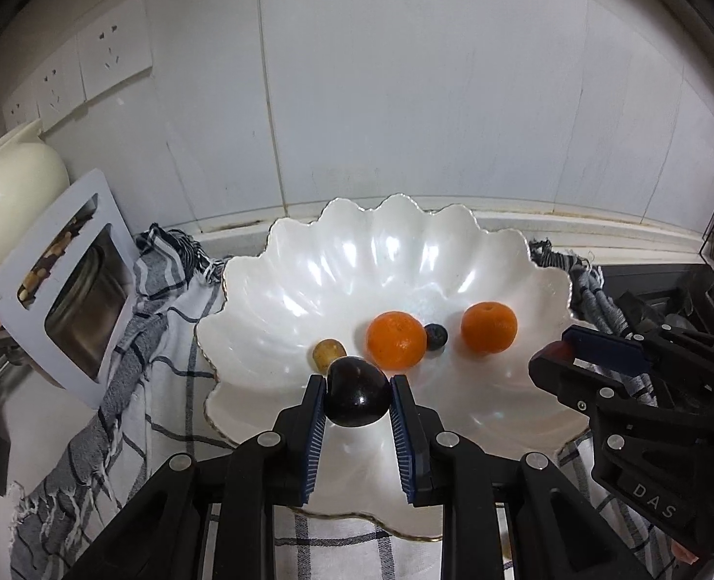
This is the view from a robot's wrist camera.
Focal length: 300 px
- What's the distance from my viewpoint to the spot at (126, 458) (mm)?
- Around 159 mm
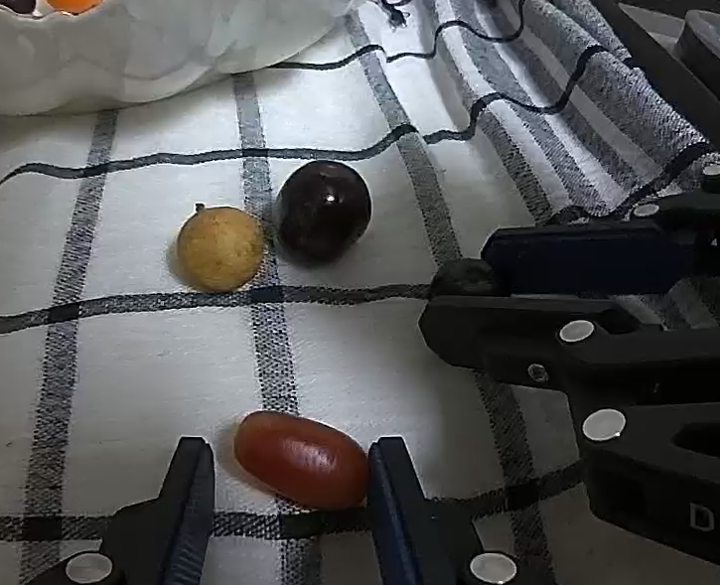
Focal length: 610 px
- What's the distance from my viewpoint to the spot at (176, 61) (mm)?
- Around 170 mm
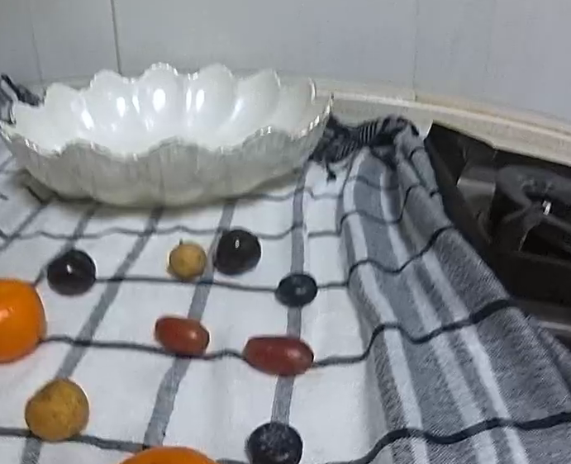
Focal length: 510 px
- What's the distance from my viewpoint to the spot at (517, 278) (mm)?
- Around 258 mm
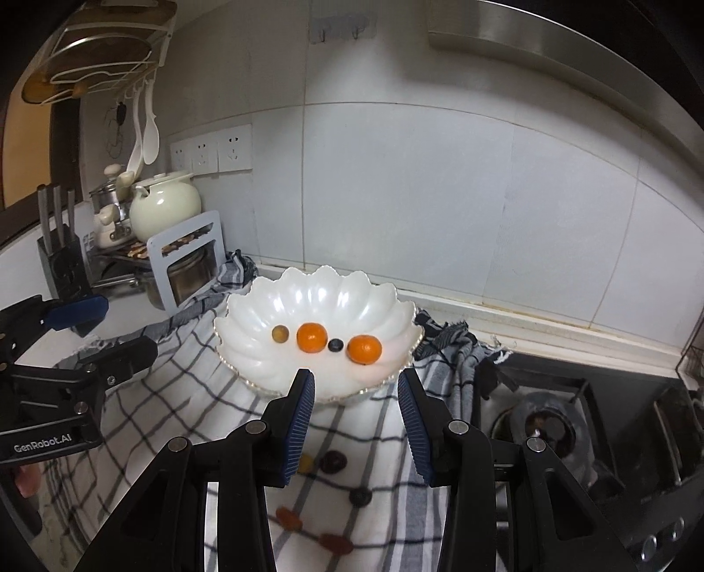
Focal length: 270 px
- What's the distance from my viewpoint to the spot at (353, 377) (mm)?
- Around 349 mm
